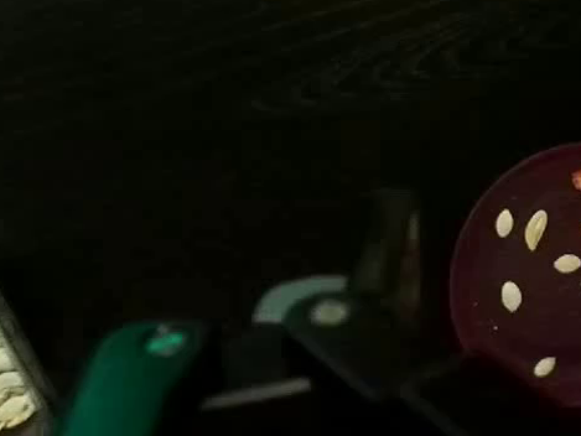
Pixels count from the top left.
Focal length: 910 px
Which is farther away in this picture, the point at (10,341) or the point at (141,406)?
point at (10,341)
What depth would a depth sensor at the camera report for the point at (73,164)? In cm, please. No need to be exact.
58
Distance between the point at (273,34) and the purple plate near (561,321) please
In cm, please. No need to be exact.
28
